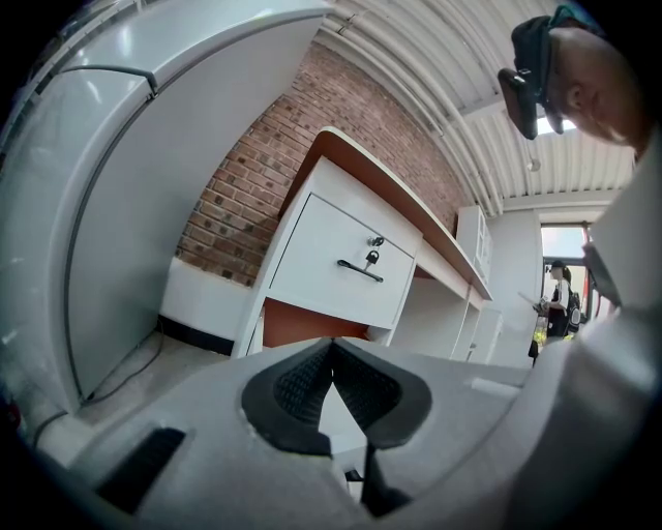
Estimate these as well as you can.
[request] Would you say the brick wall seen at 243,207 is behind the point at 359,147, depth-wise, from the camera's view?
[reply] Yep.
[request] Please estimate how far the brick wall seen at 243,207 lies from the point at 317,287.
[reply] Approximately 63.2 centimeters.
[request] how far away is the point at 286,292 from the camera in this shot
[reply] Approximately 24.3 centimeters.
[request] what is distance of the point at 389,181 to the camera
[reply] Approximately 26.5 centimeters.
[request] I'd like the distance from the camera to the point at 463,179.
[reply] Approximately 184.3 centimeters.
